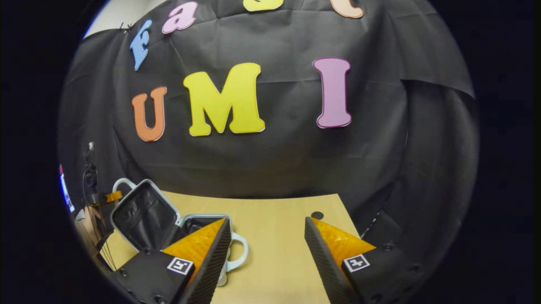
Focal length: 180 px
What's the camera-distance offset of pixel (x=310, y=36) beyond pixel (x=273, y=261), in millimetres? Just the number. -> 109
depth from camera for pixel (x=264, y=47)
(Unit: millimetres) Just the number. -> 646
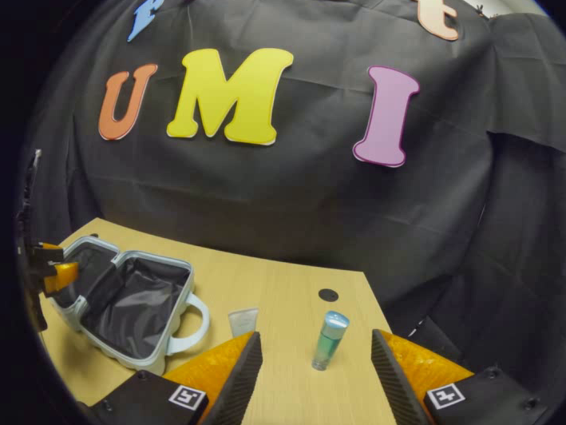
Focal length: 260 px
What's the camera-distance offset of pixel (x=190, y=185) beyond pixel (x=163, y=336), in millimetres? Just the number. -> 417
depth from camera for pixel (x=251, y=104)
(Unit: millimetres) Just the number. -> 702
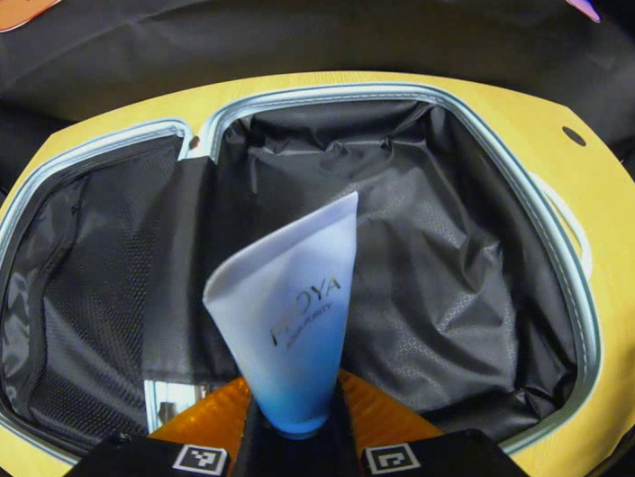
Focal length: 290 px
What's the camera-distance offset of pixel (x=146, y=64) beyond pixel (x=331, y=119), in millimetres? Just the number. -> 57
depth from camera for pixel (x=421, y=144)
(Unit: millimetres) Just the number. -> 267
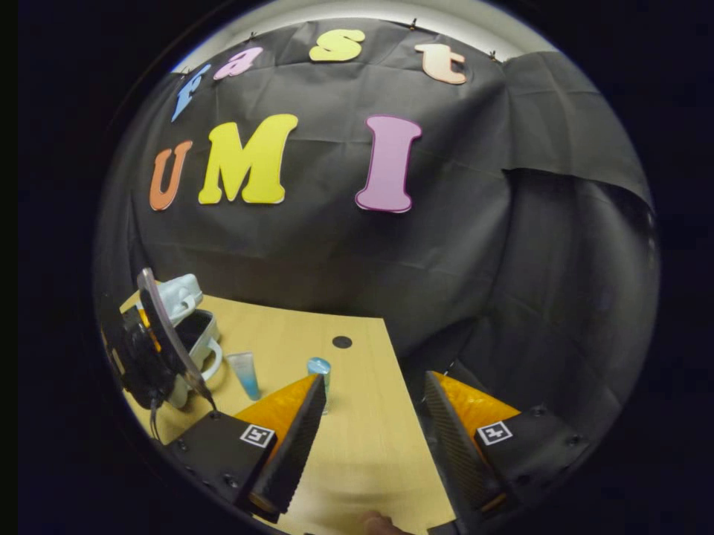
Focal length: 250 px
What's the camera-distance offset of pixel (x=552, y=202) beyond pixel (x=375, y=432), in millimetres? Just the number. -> 210
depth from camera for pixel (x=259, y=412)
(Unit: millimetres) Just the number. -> 86
